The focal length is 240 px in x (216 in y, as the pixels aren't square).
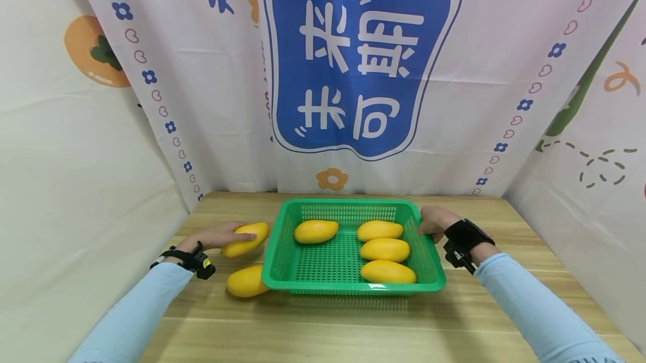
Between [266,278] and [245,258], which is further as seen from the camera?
[245,258]

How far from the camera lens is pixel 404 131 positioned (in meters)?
0.677

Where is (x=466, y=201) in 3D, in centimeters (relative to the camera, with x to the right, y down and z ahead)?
(43.7, 6.8, 77.9)

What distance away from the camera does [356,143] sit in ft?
2.268

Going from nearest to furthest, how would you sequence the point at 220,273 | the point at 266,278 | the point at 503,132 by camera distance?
1. the point at 266,278
2. the point at 220,273
3. the point at 503,132

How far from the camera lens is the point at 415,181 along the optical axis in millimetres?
797

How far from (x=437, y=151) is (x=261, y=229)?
0.555 metres

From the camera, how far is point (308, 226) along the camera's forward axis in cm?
62.8

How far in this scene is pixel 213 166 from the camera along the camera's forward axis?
75.8cm

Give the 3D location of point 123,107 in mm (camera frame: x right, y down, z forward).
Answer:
(-444, -177, 519)

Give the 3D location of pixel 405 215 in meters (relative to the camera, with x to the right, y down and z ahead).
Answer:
(0.195, 0.099, 0.639)

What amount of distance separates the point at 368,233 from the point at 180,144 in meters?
0.586

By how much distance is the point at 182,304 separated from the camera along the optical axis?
51.1 centimetres

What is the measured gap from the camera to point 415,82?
58.4cm

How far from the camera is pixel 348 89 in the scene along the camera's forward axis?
1.854 ft

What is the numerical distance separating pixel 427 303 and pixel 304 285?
27.2cm

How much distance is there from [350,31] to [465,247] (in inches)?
19.86

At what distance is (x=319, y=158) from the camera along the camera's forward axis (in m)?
0.725

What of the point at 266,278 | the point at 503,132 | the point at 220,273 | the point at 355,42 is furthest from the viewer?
the point at 503,132

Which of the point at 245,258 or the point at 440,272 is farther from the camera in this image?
the point at 245,258

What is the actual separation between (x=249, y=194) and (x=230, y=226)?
30.2 cm

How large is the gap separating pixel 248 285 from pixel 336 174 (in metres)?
0.423

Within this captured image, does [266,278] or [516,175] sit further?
[516,175]
